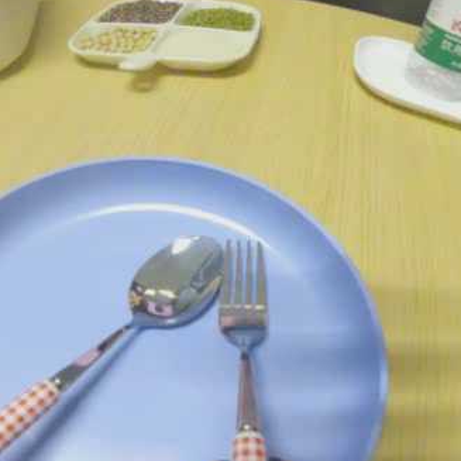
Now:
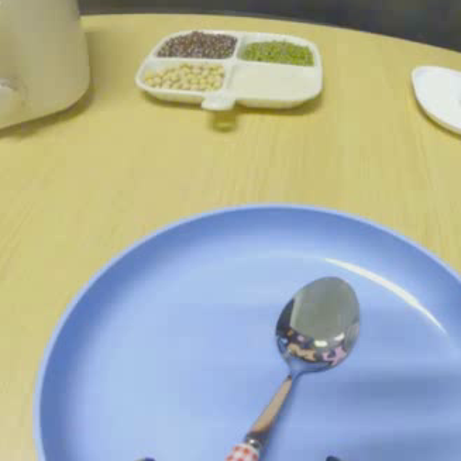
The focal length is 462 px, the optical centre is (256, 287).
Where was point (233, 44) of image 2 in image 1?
[175, 10]
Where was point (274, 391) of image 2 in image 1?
[108, 339]
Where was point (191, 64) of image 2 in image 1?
[126, 28]
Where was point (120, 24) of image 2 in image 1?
out of view
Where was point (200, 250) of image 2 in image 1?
[74, 203]
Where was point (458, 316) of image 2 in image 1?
[330, 284]
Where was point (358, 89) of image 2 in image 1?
[295, 56]
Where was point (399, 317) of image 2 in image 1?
[268, 281]
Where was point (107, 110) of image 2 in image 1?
[39, 72]
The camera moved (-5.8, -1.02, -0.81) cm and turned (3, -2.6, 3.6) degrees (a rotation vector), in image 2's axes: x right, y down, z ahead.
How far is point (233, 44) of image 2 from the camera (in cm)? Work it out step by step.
Match in image 1: (175, 10)
Lens distortion: too large to triangulate
Estimated depth ≈ 40.2 cm
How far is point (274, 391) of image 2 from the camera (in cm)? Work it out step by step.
Match in image 1: (108, 339)
Lens distortion: too large to triangulate
Estimated depth ≈ 20.5 cm
